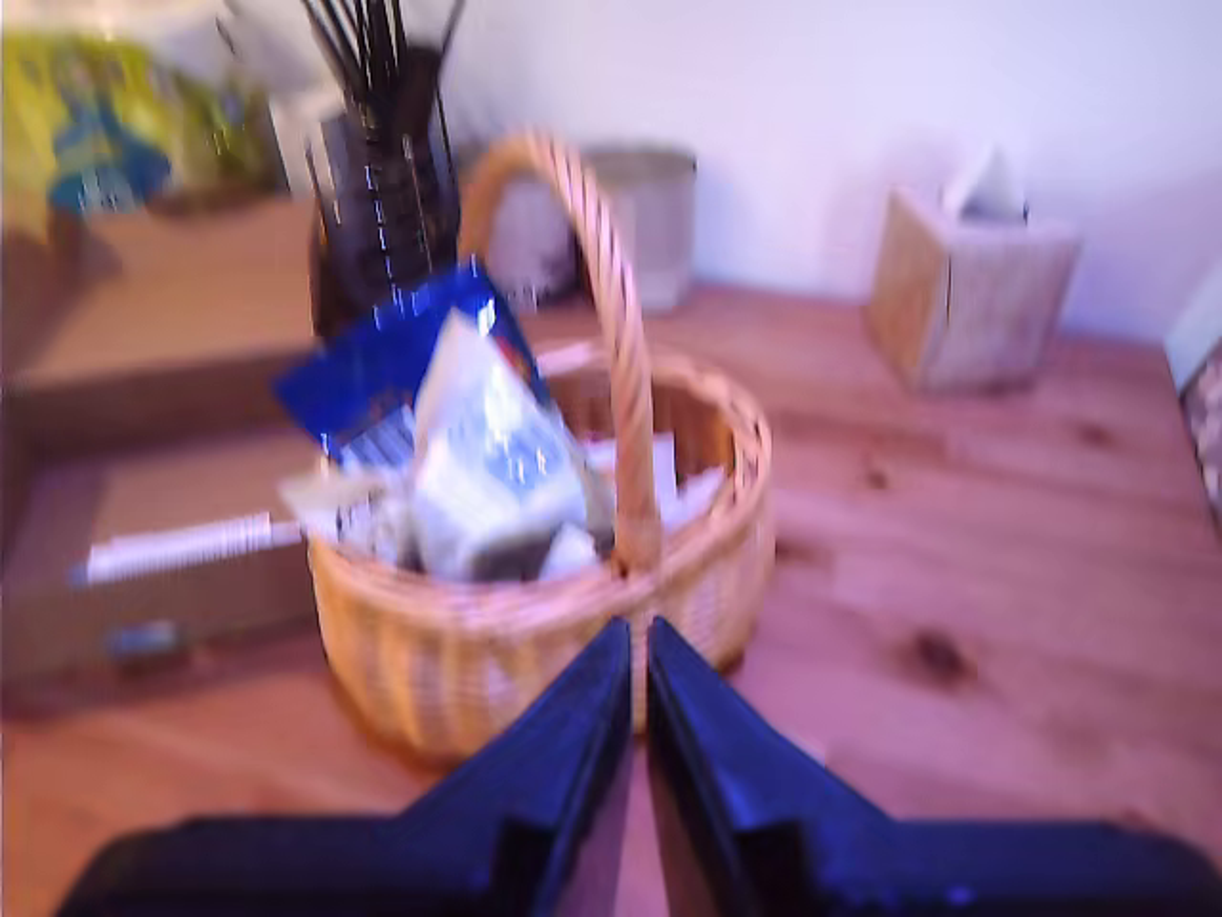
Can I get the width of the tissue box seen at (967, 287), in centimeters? The tissue box seen at (967, 287): about 13.8 centimeters.
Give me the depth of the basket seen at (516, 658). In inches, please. I'd say 13.0 inches.
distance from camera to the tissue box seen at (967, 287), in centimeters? That's 59.9 centimeters.
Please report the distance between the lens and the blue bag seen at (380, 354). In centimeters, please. Depth: 37.2 centimeters.
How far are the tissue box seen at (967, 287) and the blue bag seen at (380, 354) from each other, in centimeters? The distance is about 41.7 centimeters.
